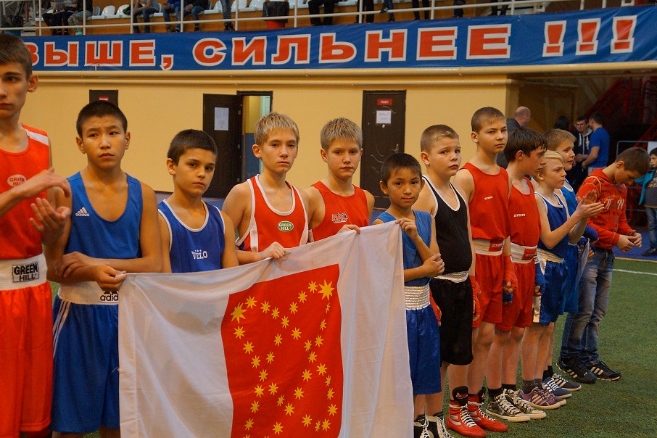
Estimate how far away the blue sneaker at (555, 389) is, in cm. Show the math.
Edges: (543, 379), (568, 397)
Real span across the view ≈ 16.7 cm
Span in the image = √((568 − 543)² + (397 − 379)²) = 31 px
Focal length ≈ 1130 px
Distance from the camera = focal length × real span / span in the image = 1130 × 16.7 / 31 = 608.7 cm
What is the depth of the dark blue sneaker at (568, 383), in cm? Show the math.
Edges: (551, 376), (580, 389)
Real span across the view ≈ 17.6 cm
Span in the image = √((580 − 551)² + (389 − 376)²) = 32 px
Distance from the camera = focal length × real span / span in the image = 1130 × 17.6 / 32 = 621.5 cm
